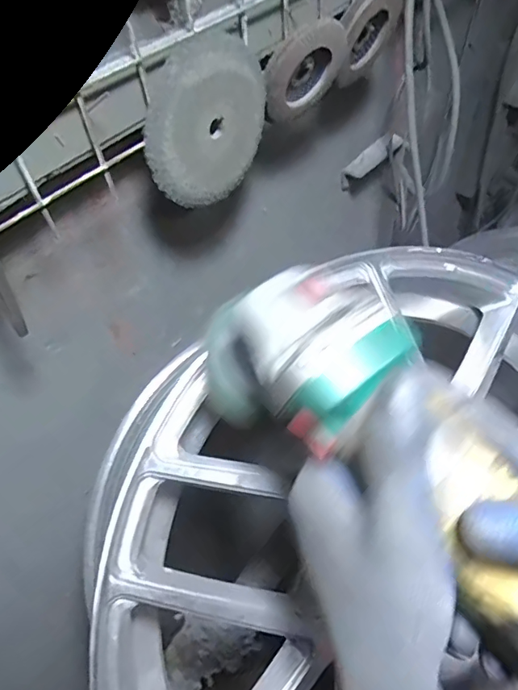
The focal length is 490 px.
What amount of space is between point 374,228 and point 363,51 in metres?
0.355

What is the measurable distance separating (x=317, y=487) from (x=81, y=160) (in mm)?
270

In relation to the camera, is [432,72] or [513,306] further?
[432,72]

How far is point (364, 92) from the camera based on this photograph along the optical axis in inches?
24.65

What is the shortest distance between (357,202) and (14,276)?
533 millimetres

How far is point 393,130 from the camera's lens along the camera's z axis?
0.693 metres

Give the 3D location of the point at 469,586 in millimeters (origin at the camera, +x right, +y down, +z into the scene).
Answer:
(91, 105, 213)

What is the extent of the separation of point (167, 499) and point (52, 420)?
219mm

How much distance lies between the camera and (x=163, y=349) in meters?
0.580

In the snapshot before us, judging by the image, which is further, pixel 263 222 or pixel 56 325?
pixel 263 222

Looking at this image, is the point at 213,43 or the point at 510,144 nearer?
the point at 213,43

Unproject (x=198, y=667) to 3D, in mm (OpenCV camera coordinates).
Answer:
(-64, 338, 517)

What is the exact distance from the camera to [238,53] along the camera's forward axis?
38.7cm

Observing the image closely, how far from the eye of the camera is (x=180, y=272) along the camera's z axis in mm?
554

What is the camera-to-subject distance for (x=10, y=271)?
398 millimetres

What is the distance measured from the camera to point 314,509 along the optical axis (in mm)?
238

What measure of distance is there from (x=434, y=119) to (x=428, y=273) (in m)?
0.448

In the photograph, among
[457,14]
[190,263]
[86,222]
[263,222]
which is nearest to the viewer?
[86,222]

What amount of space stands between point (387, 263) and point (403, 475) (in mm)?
224

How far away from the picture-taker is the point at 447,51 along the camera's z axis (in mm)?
615

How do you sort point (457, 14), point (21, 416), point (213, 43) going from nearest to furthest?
point (213, 43)
point (21, 416)
point (457, 14)

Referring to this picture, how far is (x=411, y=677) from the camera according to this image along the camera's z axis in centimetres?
20.7

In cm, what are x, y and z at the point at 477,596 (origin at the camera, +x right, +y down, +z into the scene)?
(9.4, 10.9, 21.2)
